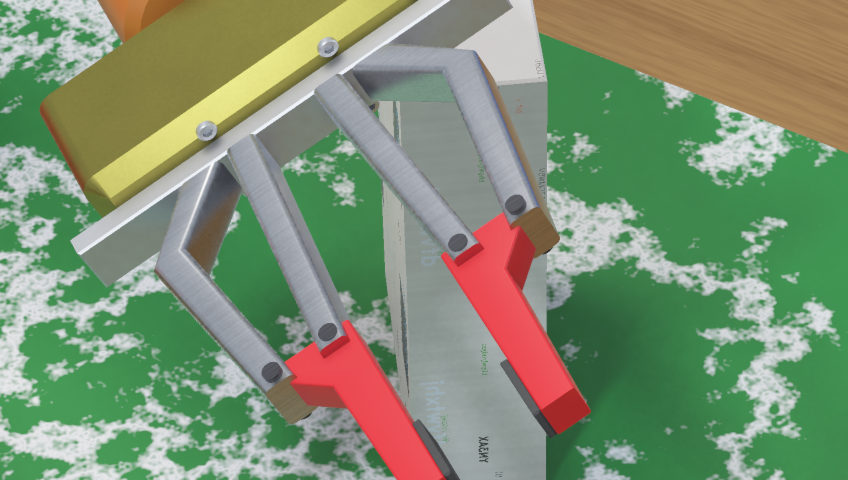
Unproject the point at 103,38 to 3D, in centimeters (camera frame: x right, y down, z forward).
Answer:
(-10.8, -6.8, 120.5)

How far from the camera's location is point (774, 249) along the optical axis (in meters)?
1.129

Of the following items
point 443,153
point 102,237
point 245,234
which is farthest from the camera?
point 245,234

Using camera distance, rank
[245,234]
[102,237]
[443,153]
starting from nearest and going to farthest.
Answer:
[102,237] < [443,153] < [245,234]

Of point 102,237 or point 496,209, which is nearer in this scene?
point 102,237

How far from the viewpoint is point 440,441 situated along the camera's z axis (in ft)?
3.415

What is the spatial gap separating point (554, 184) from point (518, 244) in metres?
0.377

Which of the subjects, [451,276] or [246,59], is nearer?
[246,59]

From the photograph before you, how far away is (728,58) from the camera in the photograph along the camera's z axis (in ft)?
6.795

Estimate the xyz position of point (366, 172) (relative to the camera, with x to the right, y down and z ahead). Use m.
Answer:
(-0.019, -0.022, 1.157)

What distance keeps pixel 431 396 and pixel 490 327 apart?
265 mm

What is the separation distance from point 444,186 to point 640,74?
23.4cm

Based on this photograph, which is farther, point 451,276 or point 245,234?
point 245,234

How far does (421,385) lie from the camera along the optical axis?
1023mm

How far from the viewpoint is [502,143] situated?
79.0 centimetres

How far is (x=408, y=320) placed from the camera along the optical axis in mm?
1003

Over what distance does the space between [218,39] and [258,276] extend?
29.6 centimetres

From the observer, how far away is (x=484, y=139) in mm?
793

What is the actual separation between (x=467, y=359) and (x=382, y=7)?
0.212 metres

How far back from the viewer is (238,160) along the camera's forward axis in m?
0.820

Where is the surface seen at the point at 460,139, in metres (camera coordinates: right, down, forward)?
(0.010, -0.027, 0.954)

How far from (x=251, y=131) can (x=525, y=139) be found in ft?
0.484

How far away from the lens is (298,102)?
0.824 metres
